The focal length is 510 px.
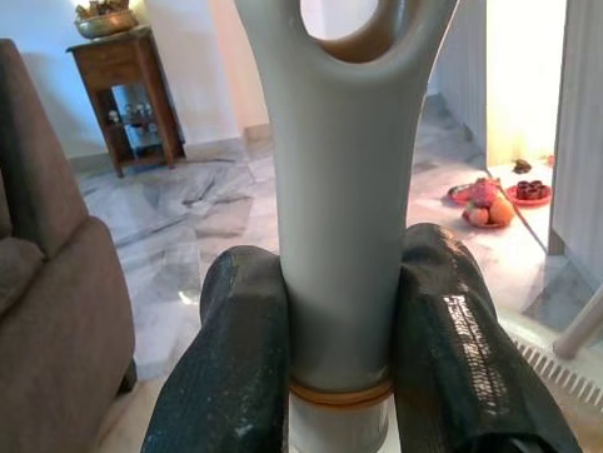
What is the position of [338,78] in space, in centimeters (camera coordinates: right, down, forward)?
(0.5, -1.8, 6.4)

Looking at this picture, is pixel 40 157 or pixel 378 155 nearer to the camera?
pixel 378 155

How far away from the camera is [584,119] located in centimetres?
113.8

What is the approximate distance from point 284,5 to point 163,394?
0.167 ft

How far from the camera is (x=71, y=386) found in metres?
0.90

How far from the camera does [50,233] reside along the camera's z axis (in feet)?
3.06

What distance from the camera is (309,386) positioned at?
0.09m

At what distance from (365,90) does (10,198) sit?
97.3 cm

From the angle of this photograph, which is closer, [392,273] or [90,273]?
[392,273]

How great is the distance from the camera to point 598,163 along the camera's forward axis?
109.0 cm

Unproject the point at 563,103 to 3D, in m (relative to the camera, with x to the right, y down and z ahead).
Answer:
(0.637, -0.299, 1.243)

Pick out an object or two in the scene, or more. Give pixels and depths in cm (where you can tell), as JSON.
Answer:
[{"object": "dark wooden side table", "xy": [128, 95]}, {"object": "broom handle", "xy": [343, 195], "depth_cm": 7.3}]

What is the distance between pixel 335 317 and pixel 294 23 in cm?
4.5

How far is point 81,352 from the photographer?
0.94 m

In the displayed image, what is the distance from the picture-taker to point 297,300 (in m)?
0.08

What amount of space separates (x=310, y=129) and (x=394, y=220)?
0.067 feet

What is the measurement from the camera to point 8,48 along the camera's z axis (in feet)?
3.03

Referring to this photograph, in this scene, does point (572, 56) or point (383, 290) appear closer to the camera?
point (383, 290)
